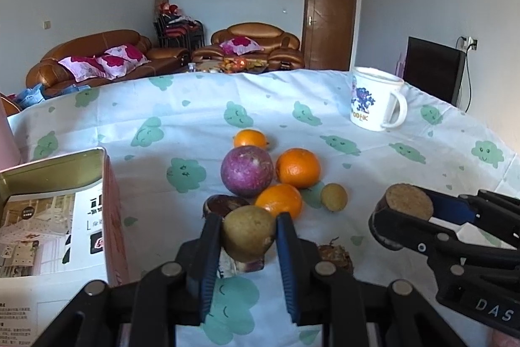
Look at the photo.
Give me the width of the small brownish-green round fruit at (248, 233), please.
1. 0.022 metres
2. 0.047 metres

1.

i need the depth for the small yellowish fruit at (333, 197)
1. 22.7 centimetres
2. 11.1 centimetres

1.

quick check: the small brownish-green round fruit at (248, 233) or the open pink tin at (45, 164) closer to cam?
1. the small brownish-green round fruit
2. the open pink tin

1.

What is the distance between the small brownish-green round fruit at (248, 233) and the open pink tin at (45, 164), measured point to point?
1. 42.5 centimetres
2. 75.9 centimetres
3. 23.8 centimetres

3.

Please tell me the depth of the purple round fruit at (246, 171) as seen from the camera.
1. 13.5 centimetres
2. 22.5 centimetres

2.

